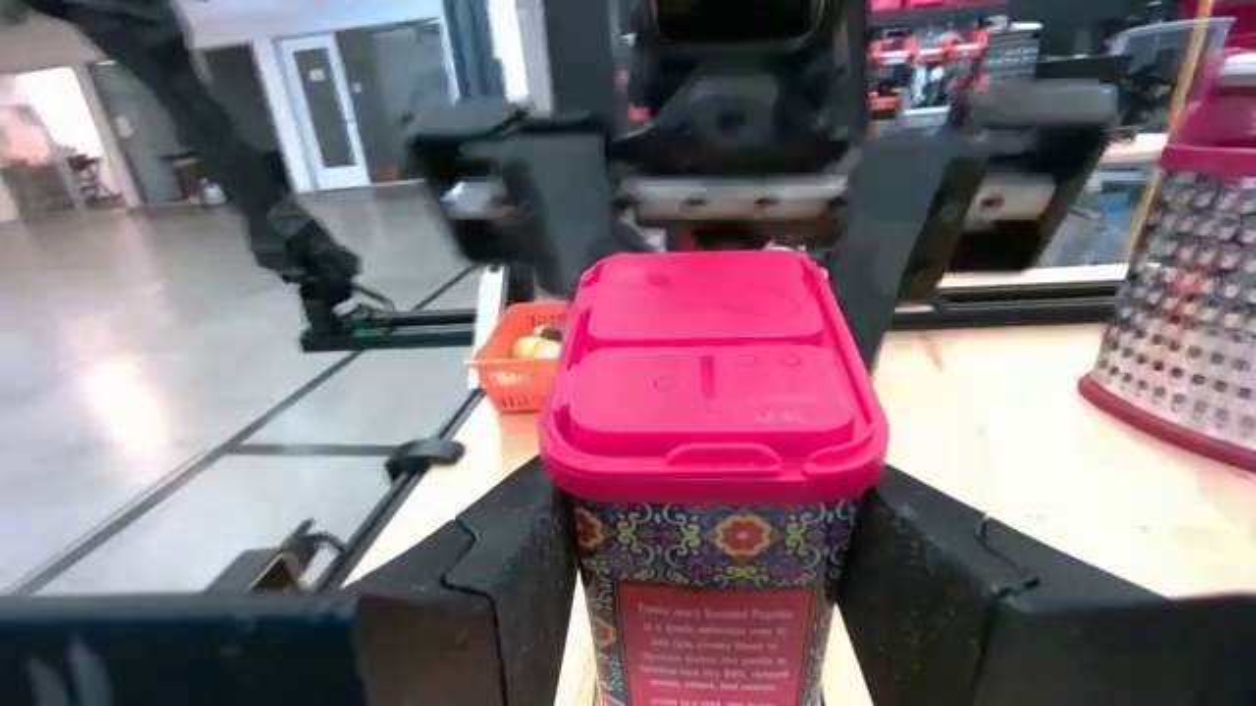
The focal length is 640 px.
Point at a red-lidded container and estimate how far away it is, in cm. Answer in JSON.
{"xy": [717, 434], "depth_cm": 8.1}
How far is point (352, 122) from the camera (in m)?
5.019
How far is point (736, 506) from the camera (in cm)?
8.2
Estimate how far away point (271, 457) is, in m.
2.170
